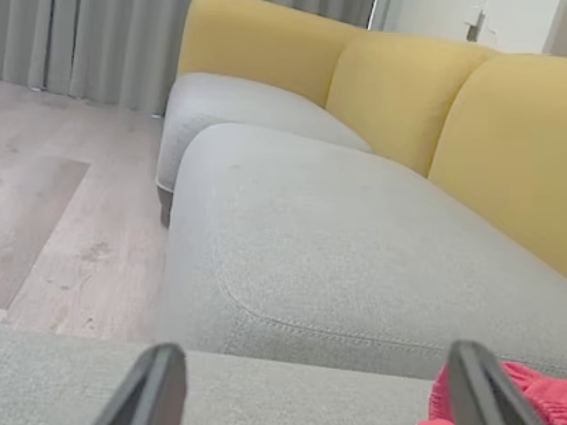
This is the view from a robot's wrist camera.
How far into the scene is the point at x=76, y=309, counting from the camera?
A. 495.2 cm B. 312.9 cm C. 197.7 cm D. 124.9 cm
D
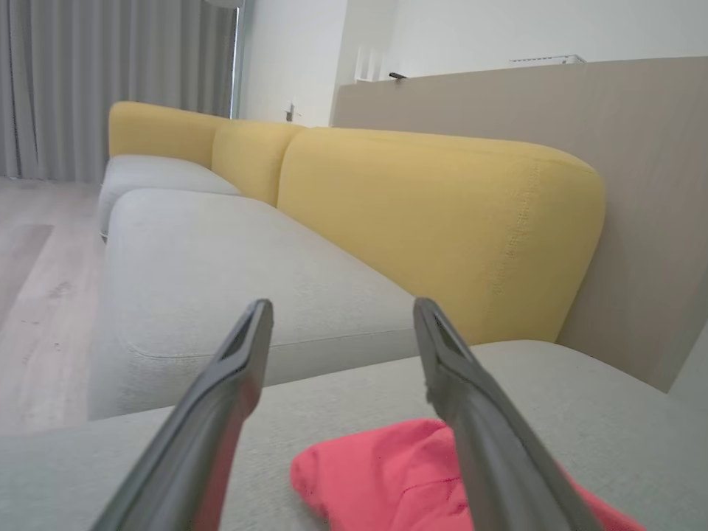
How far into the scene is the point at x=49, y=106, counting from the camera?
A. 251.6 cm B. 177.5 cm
A
